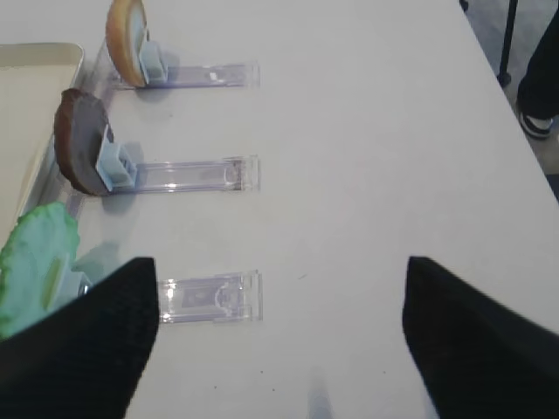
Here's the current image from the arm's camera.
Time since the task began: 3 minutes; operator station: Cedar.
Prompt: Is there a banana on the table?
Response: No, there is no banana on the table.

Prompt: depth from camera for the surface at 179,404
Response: Around 30 centimetres

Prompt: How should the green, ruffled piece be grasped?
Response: Gently, by its attached block.

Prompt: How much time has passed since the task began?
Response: 3 minutes have passed since the task began.

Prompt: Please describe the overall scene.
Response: A white table holds three clear plastic strips, beside which stand a tan bun-like piece, a dark brown patty-like piece and a green lettuce-like piece. Part of a beige tray is visible at the left, and the dark gripper fingers appear at the bottom. A person's shoe can be seen beyond the table at the right.

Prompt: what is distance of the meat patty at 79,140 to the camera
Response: Around 34 centimetres

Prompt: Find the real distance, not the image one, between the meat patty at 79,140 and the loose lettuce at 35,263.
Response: Around 11 centimetres

